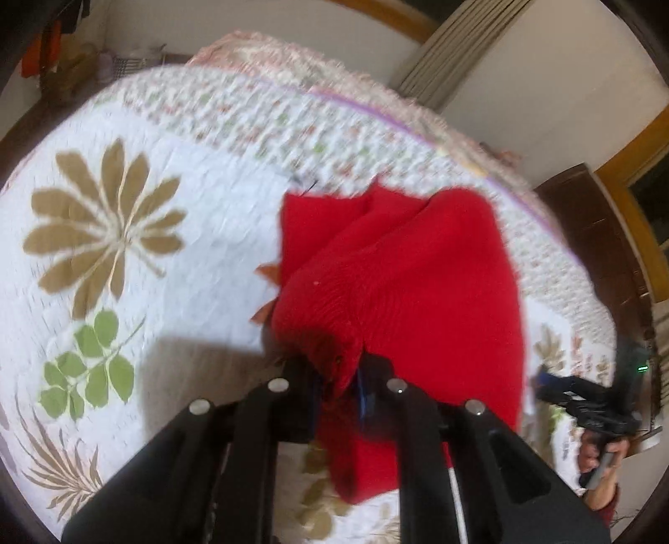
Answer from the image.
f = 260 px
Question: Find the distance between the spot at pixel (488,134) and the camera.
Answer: about 150.9 cm

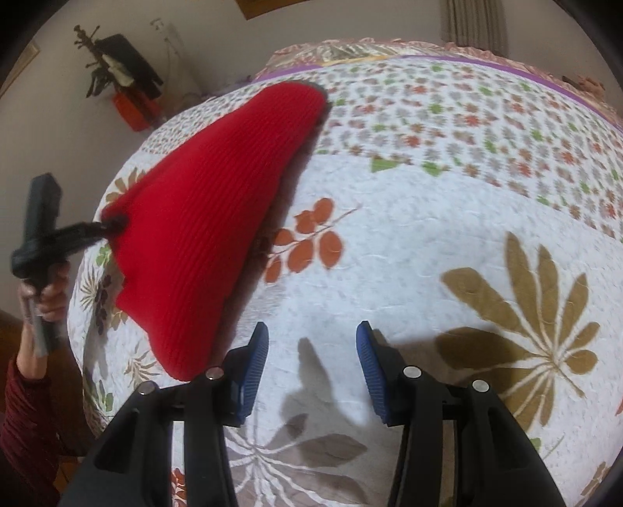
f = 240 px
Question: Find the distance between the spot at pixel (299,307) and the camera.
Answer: about 16.7 cm

